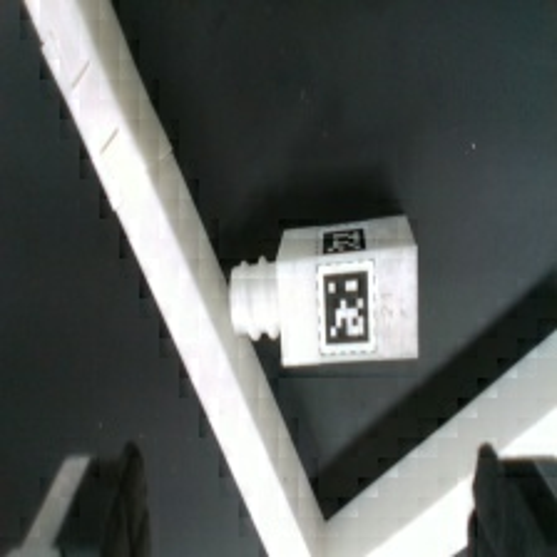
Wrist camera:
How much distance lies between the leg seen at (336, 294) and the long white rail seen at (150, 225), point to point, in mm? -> My estimate is 88 millimeters.
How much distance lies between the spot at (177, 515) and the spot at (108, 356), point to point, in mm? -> My estimate is 71 millimeters.
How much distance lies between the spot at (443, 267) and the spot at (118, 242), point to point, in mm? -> My estimate is 174 millimeters.
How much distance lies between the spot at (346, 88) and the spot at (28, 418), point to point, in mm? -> My estimate is 226 millimeters.
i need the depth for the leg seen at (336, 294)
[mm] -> The camera is 177 millimeters from the leg seen at (336, 294).
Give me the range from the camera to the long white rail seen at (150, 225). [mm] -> It's about 183 millimeters away.
